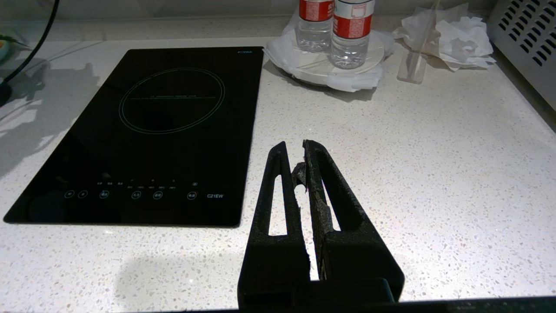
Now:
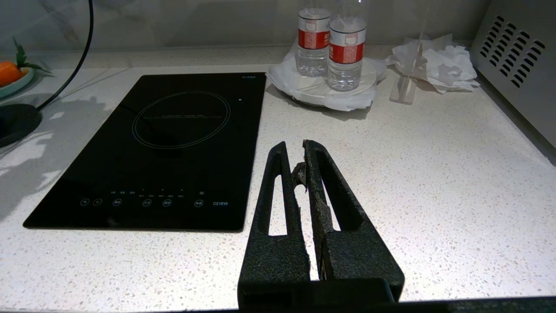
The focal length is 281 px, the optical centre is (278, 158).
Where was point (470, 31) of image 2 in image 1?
[488, 1]
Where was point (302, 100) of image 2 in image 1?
[302, 79]
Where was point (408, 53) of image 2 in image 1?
[419, 26]
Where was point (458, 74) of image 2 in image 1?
[473, 50]
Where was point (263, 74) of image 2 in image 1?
[260, 48]
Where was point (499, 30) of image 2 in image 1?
[523, 0]
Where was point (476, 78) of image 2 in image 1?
[492, 54]
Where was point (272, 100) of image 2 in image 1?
[270, 78]
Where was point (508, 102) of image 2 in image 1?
[525, 81]
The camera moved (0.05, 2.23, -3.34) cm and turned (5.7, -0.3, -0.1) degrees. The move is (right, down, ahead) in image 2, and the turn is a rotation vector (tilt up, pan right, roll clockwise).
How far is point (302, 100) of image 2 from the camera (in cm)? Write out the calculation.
In image 1: (302, 79)
Lens distortion: small
Corrected for the turn = (302, 79) rotated by (-5.7, 0.3, 0.1) degrees = (303, 108)
Shift in y = 108 - 100 = 8 px, too small to triangulate
Estimated depth ~ 54.9 cm
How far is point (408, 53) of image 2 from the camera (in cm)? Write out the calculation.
In image 1: (419, 26)
Lens distortion: small
Corrected for the turn = (419, 26) rotated by (-5.7, 0.3, 0.1) degrees = (415, 59)
Shift in x = 415 - 408 = 7 px, too small to triangulate
Estimated depth ~ 62.4 cm
